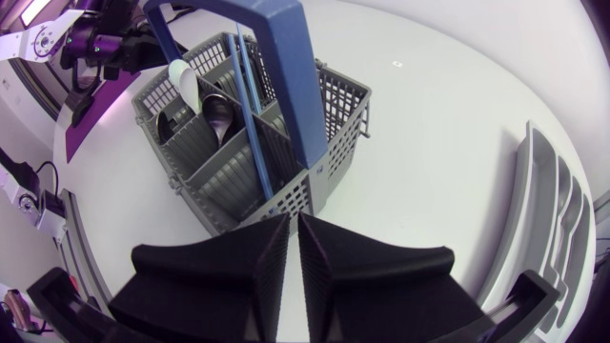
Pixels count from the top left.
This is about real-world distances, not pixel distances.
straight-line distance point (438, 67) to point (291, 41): 42.0 cm
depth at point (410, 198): 22.4 cm
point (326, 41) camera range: 39.9 cm
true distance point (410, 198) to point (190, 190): 22.4 cm
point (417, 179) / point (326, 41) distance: 32.8 cm
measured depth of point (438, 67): 33.4 cm
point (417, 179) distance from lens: 23.4 cm
